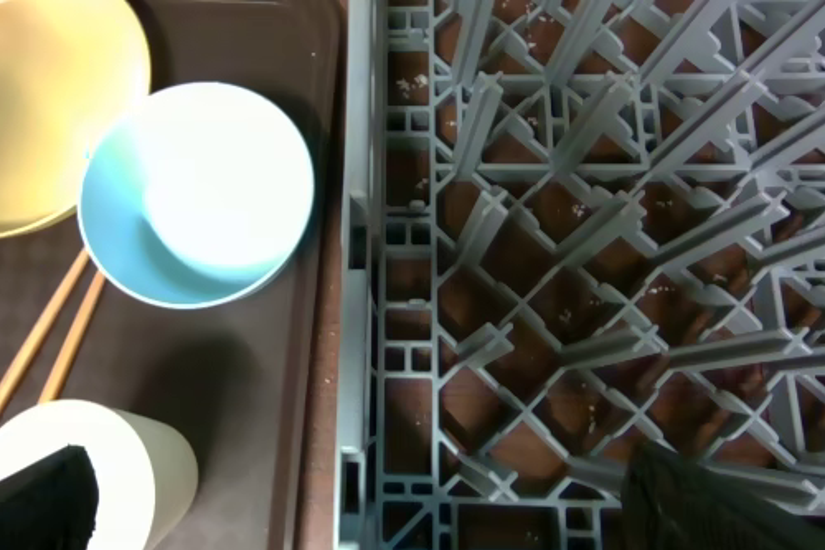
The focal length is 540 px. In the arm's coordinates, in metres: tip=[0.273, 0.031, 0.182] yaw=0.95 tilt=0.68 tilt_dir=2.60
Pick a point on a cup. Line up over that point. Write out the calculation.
Cup: at (139, 471)
Where the gripper would land: (365, 462)
Offset right in the picture: about -0.085 m
Offset up in the picture: about -0.004 m
Picture right, in the arm's axes = (cos(yaw), sin(yaw)) = (cos(0.95), sin(0.95)) = (0.582, 0.813)
Picture up, in the arm's axes = (-sin(yaw), cos(yaw)) = (-0.813, 0.582)
Move = offset right * picture right + offset up * picture up = -0.085 * (0.582, 0.813) + (-0.004) * (-0.813, 0.582) = (-0.046, -0.071) m
New position = tip + move = (0.273, 0.031) + (-0.046, -0.071) = (0.227, -0.040) m
Distance to move = sqrt((-0.046)^2 + (-0.071)^2) = 0.085 m
Lined up before the move (within 0.02 m)? 0.085 >= 0.02, so no
